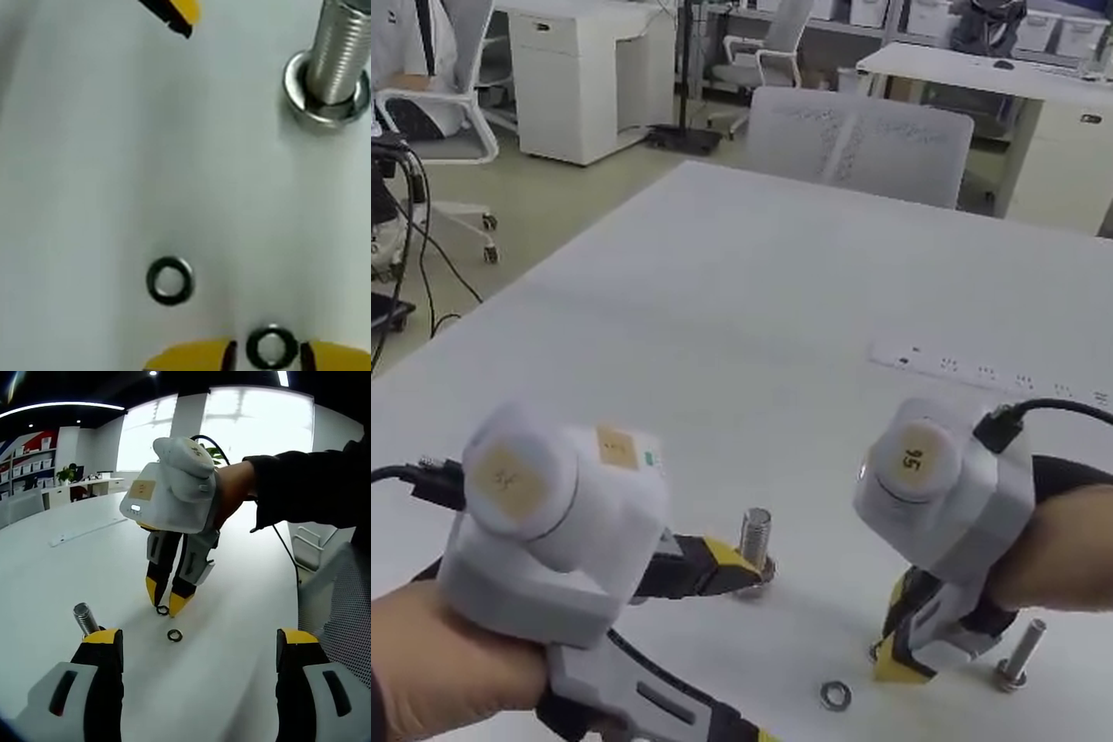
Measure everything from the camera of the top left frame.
does the small washer @ (271,347) sit closer to the lens than the large upright bolt @ (337,38) does
no
The surface at (94,247) vs the surface at (314,324): how much deeper into the scene is the first (millimeters)?
26 mm
What's the z-distance of the surface at (261,228) from the camera (millimeters)?
131 mm
What is the direct line distance between the small washer @ (271,347) and the surface at (314,324) (millimeters)?
18 mm
need distance the large upright bolt @ (337,38) to the surface at (102,87)
Report lengths in millimeters.
114 mm
Which one's nearer, the surface at (284,78) or the surface at (102,87)?
the surface at (284,78)
